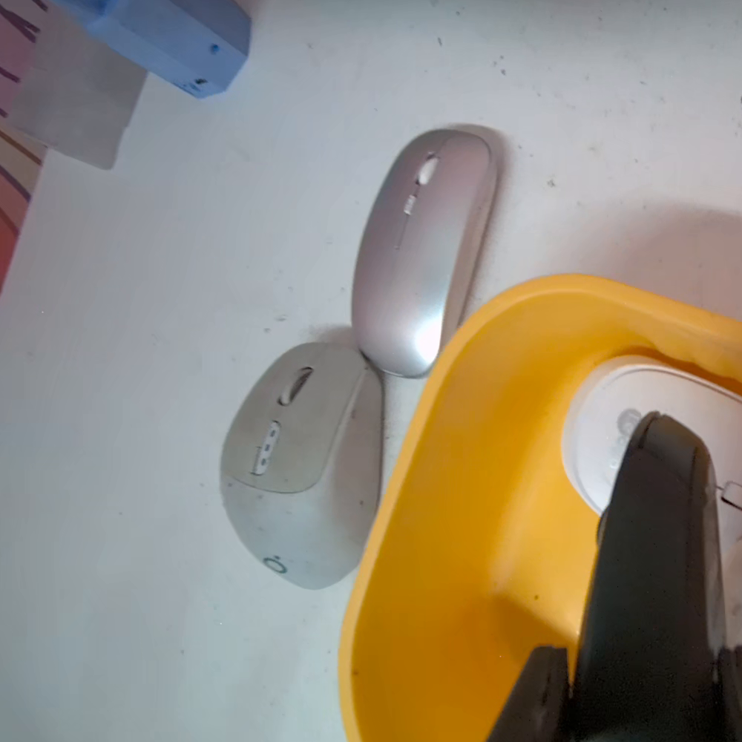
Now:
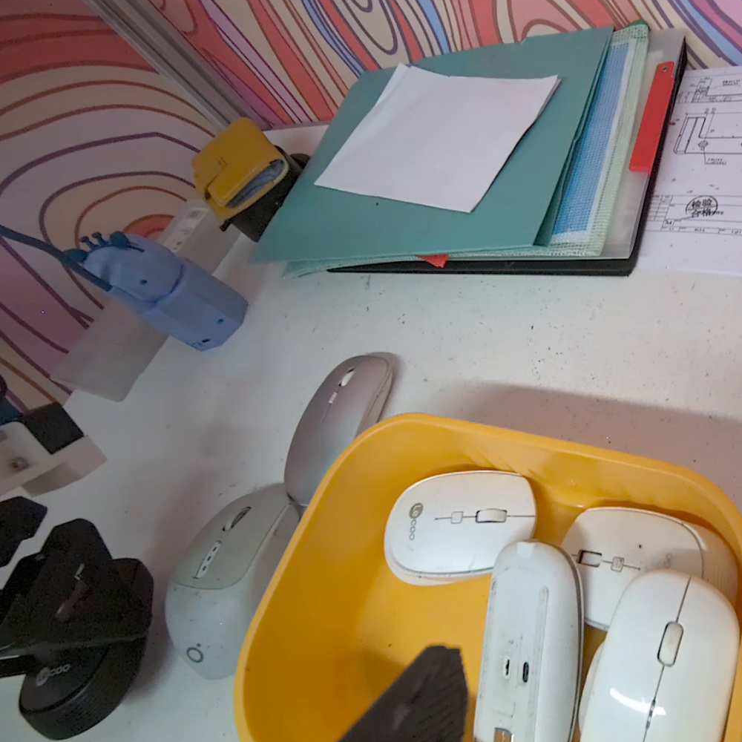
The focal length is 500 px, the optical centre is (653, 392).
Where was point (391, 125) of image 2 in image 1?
out of view
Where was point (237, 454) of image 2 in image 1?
[279, 272]
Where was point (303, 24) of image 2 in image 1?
out of view
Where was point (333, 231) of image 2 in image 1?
out of view
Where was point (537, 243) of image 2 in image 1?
out of view
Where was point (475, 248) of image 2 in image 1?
out of view
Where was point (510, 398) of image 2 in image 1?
[705, 235]
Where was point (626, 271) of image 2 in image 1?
out of view
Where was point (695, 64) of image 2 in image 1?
out of view
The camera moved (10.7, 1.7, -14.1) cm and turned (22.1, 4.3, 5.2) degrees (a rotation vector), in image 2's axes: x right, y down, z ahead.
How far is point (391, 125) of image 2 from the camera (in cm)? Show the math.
Same point in image 1: out of view, so can't triangulate
Depth by eye ~ 48.7 cm
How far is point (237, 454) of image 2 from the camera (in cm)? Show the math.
Same point in image 1: (279, 272)
Lens distortion: small, but non-square pixels can throw off triangulation
Depth by eye ~ 39.4 cm
